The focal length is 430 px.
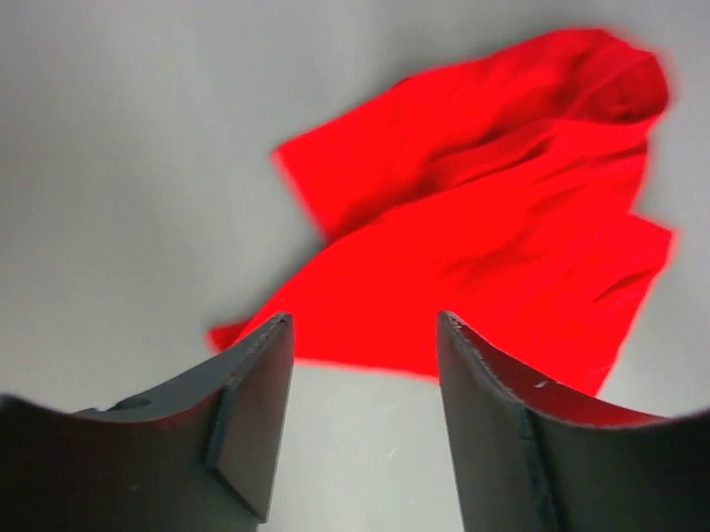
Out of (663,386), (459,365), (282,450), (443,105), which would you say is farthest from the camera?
(663,386)

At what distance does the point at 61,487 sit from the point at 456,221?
281 millimetres

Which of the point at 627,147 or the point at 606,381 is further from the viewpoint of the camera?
the point at 606,381

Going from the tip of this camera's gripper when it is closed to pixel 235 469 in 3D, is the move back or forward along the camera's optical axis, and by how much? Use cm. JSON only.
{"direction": "back", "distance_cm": 6.4}

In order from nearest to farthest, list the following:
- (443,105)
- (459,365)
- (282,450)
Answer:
(459,365) < (443,105) < (282,450)

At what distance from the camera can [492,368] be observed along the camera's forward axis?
0.094 m

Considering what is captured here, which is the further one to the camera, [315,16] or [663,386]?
[663,386]

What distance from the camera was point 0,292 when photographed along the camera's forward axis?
0.300m

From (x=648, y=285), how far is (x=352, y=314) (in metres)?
0.225

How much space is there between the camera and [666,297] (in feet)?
1.239

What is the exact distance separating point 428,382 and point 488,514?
278mm

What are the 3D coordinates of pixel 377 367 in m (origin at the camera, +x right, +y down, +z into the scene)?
(0.014, 0.080, 0.344)

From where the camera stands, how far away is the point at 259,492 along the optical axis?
103mm

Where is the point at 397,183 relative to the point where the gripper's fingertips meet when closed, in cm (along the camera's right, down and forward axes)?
(2.5, -7.8, 15.8)

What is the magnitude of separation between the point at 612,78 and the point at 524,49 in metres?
0.072

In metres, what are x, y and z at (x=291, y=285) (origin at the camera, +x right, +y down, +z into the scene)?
(-0.050, 0.013, 0.309)

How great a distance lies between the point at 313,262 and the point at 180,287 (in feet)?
0.332

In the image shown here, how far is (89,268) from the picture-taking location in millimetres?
305

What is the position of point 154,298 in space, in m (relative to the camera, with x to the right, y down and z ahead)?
(-0.151, 0.023, 0.315)

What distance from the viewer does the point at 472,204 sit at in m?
0.297

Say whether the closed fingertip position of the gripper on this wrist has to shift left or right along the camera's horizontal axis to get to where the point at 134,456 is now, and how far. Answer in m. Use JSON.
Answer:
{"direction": "left", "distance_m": 0.028}

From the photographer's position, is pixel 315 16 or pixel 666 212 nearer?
pixel 315 16

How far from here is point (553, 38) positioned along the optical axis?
30.9 centimetres

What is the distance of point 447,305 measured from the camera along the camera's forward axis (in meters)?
0.316

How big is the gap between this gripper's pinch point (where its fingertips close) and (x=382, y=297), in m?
0.169

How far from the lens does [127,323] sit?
31.6cm

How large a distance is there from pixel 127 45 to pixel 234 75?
7.1cm
